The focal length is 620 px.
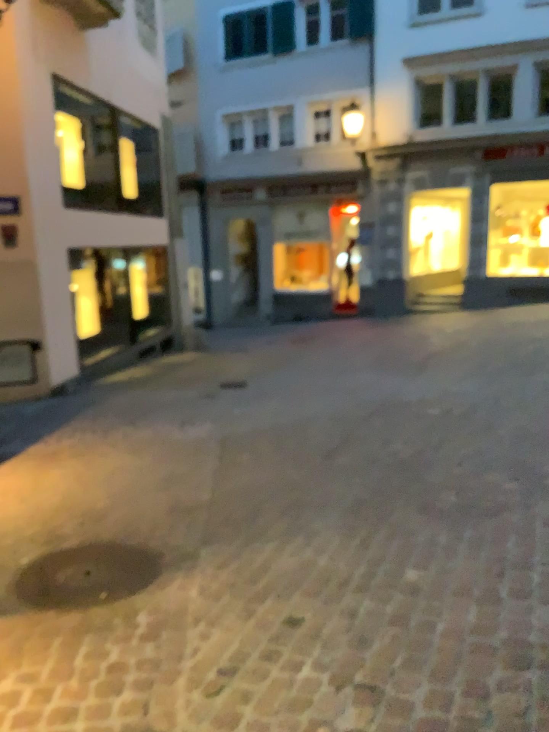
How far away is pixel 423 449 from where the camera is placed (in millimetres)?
4457

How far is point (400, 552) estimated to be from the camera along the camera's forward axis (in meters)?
2.92

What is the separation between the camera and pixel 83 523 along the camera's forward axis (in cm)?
365

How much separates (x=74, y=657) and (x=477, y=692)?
1.43m

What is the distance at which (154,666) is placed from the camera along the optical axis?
2236 mm

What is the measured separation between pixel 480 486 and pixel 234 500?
4.89 feet

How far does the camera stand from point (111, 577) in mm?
2963

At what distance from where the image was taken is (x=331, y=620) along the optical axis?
7.86 feet

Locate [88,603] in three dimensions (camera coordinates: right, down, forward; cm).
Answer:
(-82, 108, 273)

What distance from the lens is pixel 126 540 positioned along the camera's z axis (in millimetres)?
3391

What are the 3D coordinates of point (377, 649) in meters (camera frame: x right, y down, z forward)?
(0.37, 1.02, 2.17)

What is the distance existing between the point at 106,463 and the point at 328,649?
3012 mm

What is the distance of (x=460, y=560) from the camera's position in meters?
2.75

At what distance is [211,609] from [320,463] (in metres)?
1.96

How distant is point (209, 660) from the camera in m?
2.24

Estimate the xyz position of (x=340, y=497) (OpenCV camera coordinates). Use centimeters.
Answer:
(40, 84, 373)
